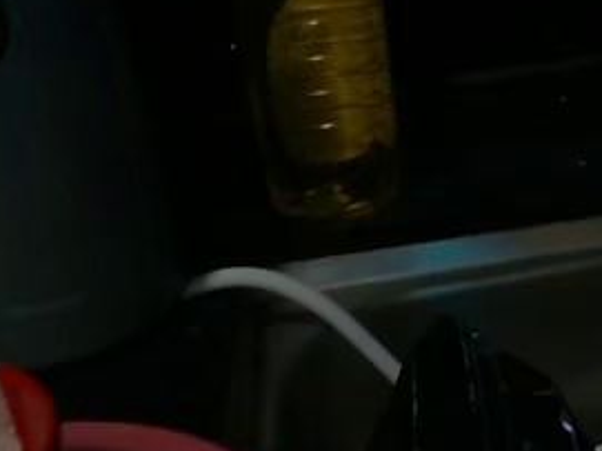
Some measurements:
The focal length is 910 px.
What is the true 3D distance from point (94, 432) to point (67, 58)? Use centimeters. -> 14.8
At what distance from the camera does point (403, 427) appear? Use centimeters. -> 8.9
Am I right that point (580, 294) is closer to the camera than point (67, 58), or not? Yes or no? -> No.
